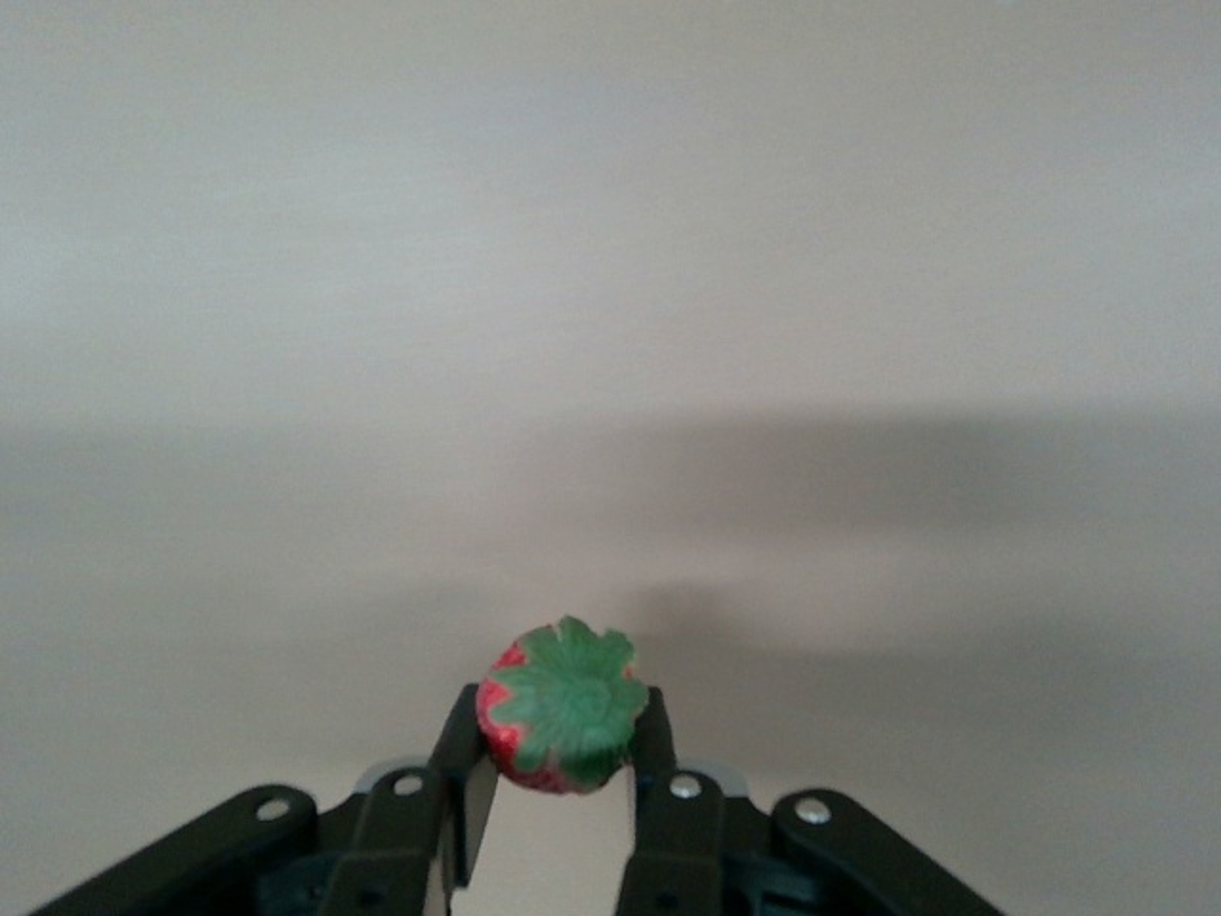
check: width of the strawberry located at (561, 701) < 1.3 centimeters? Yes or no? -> No
